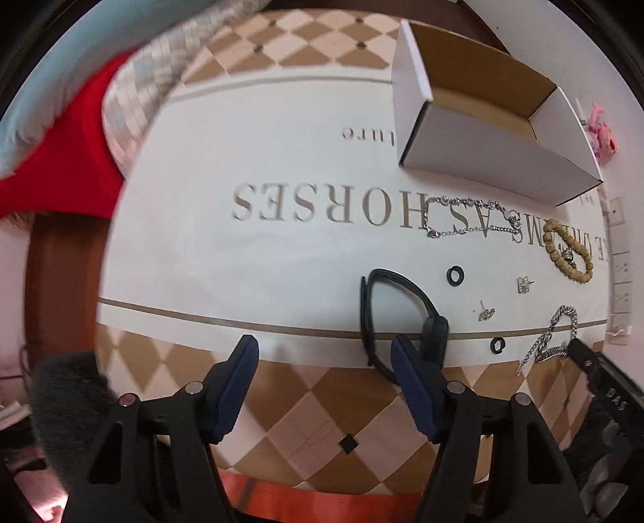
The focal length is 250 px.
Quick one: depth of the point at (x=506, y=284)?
15.5 centimetres
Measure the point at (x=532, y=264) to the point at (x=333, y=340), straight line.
17.9 centimetres
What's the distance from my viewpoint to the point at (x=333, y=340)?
15.7 centimetres
